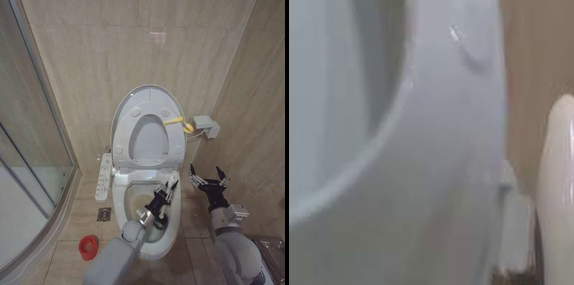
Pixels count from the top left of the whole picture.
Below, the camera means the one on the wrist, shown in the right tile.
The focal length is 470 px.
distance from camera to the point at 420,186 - 31 cm
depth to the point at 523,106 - 76 cm
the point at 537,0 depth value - 79 cm
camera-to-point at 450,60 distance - 32 cm
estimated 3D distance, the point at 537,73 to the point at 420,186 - 49 cm
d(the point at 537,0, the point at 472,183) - 53 cm
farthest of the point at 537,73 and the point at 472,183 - the point at 537,73
